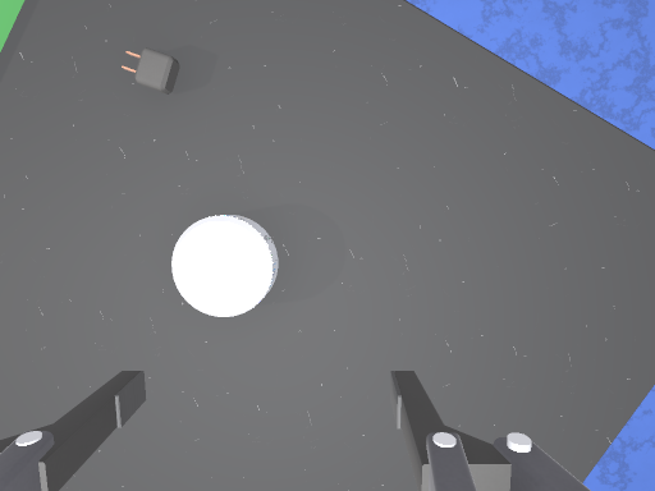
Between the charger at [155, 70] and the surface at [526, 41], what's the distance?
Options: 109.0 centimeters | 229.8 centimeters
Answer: 109.0 centimeters
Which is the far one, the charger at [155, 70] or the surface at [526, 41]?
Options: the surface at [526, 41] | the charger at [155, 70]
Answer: the surface at [526, 41]
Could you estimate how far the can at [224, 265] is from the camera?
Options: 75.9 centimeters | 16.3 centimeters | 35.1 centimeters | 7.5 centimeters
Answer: 35.1 centimeters
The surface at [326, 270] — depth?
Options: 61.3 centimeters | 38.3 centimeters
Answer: 38.3 centimeters
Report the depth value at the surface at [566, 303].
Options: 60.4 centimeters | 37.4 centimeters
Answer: 37.4 centimeters
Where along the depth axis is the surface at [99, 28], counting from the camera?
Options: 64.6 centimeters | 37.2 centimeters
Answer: 37.2 centimeters
